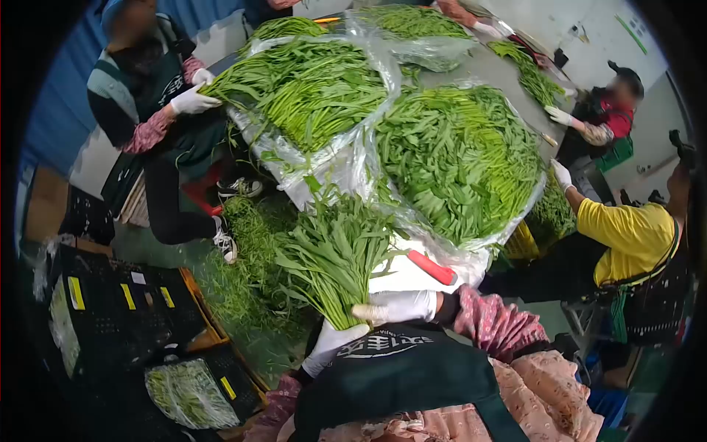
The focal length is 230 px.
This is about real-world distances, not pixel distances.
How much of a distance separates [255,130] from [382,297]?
1.866 feet

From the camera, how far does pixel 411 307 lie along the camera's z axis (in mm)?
308

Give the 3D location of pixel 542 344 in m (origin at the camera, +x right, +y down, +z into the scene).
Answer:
(0.274, 0.186, 0.217)

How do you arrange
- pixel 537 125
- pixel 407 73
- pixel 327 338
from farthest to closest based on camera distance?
pixel 537 125, pixel 407 73, pixel 327 338

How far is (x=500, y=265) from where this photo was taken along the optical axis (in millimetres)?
1061

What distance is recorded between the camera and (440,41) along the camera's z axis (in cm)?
61.9

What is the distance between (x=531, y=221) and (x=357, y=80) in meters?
0.982

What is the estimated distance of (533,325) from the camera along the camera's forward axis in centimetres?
25.8

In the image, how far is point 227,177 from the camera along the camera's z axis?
88.3cm

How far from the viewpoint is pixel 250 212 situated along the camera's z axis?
40.68 inches

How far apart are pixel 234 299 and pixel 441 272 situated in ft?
3.623

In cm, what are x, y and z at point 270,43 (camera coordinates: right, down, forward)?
(-37.1, -73.7, 66.4)

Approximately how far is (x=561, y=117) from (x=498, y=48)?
55.9cm

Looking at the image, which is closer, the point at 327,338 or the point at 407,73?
the point at 327,338

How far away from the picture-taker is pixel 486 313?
0.973 ft

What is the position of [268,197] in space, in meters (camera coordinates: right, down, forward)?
(-0.458, -0.119, 1.069)

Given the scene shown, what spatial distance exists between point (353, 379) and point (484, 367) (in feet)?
0.516

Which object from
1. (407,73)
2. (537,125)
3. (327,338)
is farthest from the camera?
(537,125)

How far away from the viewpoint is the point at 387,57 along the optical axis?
0.530m

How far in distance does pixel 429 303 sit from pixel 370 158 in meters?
0.364

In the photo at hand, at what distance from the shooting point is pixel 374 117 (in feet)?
1.719

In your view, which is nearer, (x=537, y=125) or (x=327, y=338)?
(x=327, y=338)
